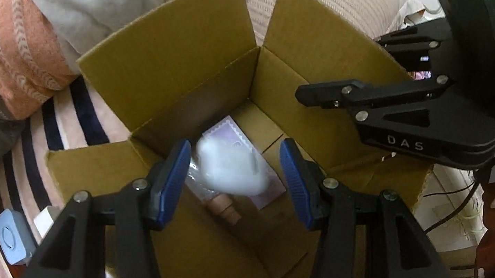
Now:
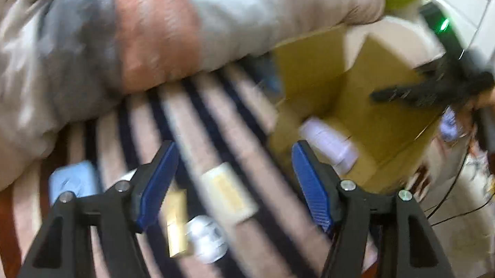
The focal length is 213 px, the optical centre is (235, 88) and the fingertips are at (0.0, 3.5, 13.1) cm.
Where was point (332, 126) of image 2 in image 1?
[248, 132]
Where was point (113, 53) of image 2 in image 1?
out of view
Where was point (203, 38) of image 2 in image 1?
[61, 38]
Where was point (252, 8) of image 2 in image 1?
out of view
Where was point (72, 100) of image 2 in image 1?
out of view
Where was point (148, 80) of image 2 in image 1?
[30, 104]
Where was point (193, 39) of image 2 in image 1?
[50, 44]
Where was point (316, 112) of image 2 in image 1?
[229, 105]
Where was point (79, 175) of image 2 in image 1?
[9, 221]
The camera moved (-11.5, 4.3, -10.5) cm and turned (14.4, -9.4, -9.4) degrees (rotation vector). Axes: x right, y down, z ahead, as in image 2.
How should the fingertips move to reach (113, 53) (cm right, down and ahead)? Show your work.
Match in image 1: out of view, so can't triangulate
Estimated depth ≈ 28.7 cm
Right of the camera ≈ -18.9 cm
Down from the camera ≈ -5.4 cm
From the fingertips = (right, down, depth) − fingertips = (-18.9, -5.4, 28.7) − (0.0, 3.5, 13.1) = (-18.9, -8.9, 15.6) cm
If I closed now, would that point be between the fingertips? no
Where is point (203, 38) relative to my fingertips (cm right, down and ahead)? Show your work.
Match in image 1: (61, 38)
Lens distortion: too large to triangulate
Estimated depth ≈ 32.9 cm
Right of the camera ≈ -5.2 cm
Down from the camera ≈ -8.0 cm
From the fingertips = (right, down, depth) − fingertips = (-5.2, -8.0, 32.9) − (0.0, 3.5, 13.1) = (-5.2, -11.5, 19.8) cm
If I closed now, would that point be between the fingertips? no
